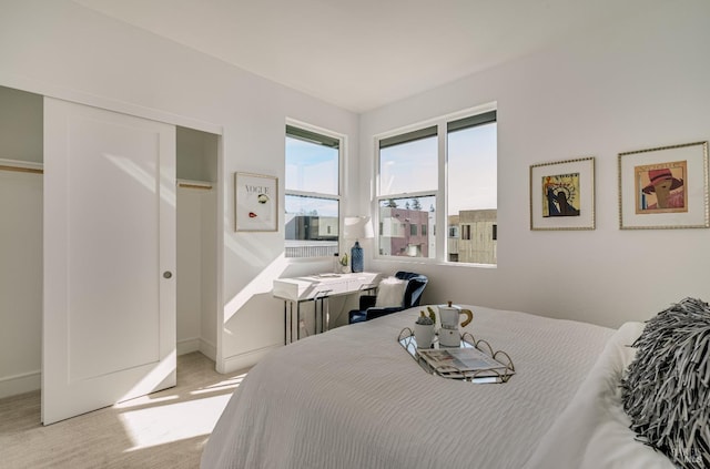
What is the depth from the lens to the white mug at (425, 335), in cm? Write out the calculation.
Opposite edges: (424, 324), (424, 349)
Physical size across the line of sight ≈ 11.6 cm
Size in pixels = 349 - 324 = 25 px
Focal length ≈ 330 px
Distance from the camera = focal length * physical size / size in pixels = 330 * 11.6 / 25 = 153.1 cm
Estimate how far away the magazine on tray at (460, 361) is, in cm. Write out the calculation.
Opposite edges: (421, 361), (510, 363)
Physical size across the line of sight ≈ 36.1 cm
Size in pixels = sqrt((510 - 421)^2 + (363 - 361)^2) = 89 px
Distance from the camera = focal length * physical size / size in pixels = 330 * 36.1 / 89 = 133.9 cm
